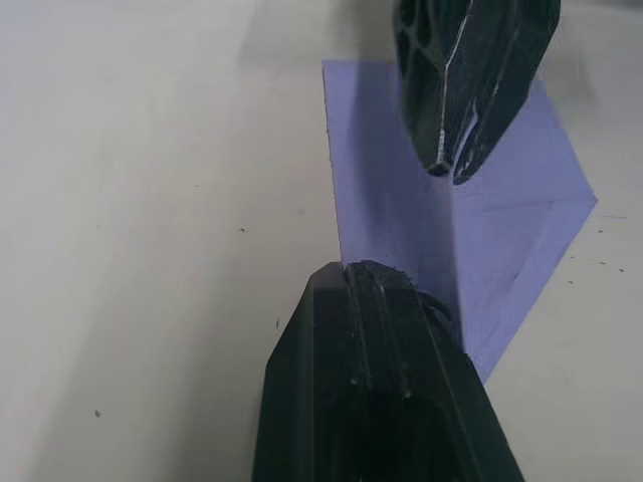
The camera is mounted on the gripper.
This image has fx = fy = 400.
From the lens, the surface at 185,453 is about 8.1 centimetres away.
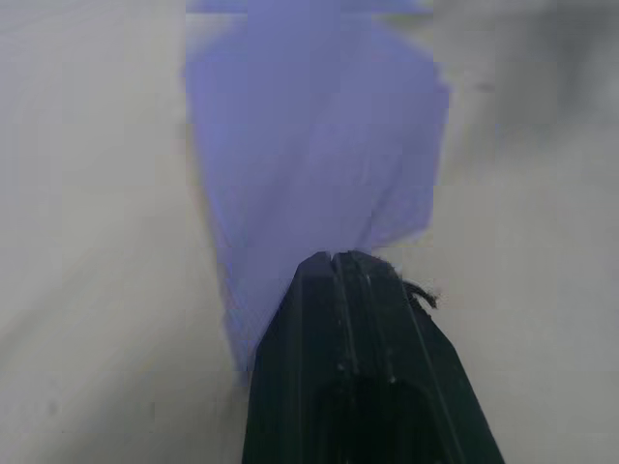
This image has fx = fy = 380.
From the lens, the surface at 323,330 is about 6.2 centimetres away.
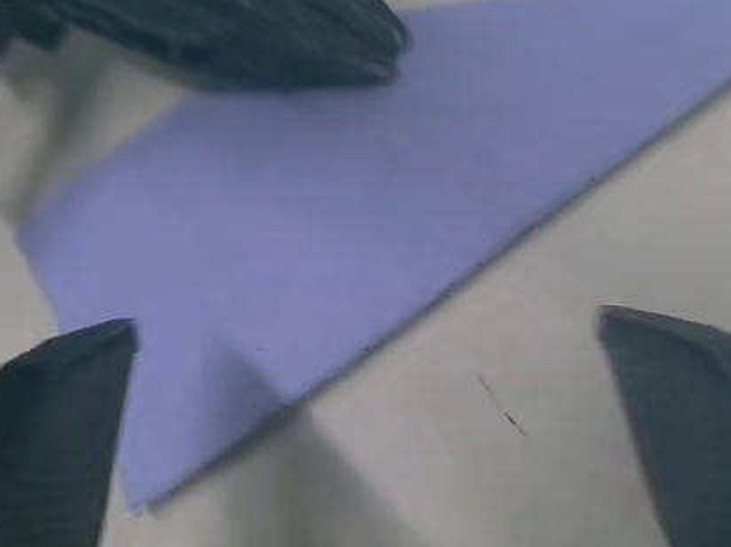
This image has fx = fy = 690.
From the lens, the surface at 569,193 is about 11.7 centimetres away.
